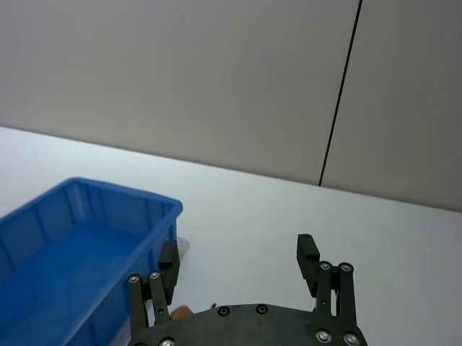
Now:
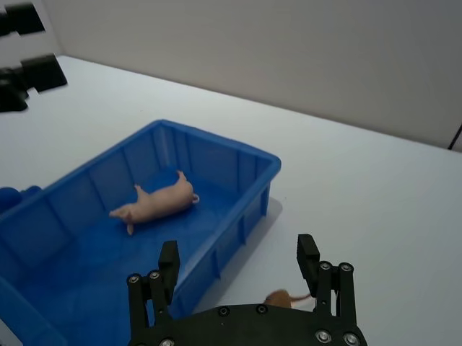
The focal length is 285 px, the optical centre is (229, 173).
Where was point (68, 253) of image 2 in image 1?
out of view
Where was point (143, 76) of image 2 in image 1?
[56, 139]
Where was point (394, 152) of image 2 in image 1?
[279, 191]
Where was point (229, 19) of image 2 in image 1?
[138, 90]
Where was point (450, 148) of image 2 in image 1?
[319, 184]
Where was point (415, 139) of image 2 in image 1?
[294, 180]
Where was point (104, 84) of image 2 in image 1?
[12, 148]
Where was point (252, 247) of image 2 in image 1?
hidden
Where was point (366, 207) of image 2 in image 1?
[257, 235]
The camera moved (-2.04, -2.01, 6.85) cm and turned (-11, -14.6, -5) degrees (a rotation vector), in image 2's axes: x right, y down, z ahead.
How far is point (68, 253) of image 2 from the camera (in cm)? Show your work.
In image 1: out of view, so can't triangulate
Estimated depth ≈ 29.3 cm
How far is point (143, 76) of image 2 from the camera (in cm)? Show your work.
In image 1: (56, 139)
Lens distortion: small
Without the rotation = (56, 139) rotated by (11, 14.6, 5) degrees = (144, 77)
Disparity in x = 144 - 143 = 1 px, too small to triangulate
Estimated depth ≈ 66.9 cm
